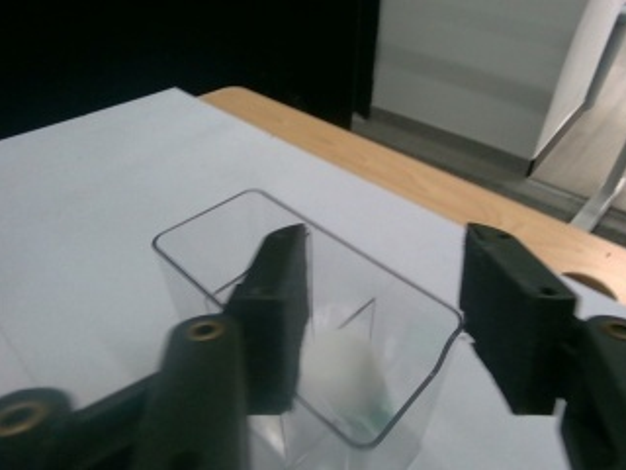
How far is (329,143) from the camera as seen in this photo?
510mm

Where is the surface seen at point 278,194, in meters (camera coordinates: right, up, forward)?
(-0.031, 0.037, 0.397)

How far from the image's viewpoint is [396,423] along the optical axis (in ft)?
0.461

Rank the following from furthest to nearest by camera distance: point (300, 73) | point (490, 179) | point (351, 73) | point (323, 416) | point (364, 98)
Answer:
point (364, 98)
point (490, 179)
point (300, 73)
point (351, 73)
point (323, 416)

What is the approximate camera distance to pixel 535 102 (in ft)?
4.495

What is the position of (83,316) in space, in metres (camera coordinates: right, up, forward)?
(-0.150, -0.054, 0.292)

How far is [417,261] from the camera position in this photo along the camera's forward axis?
0.326 m

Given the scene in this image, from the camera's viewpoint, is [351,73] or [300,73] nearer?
[351,73]

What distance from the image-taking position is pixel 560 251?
35.3cm

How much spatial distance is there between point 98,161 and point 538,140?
4.669 ft

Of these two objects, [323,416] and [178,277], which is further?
[178,277]

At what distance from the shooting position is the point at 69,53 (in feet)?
2.837

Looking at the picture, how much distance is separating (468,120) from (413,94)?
257mm

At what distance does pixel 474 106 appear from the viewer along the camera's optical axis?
5.028 feet

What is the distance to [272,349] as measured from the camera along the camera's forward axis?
0.249ft

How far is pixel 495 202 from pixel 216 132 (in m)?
0.313

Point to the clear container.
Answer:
(227, 222)

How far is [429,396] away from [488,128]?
5.122 ft
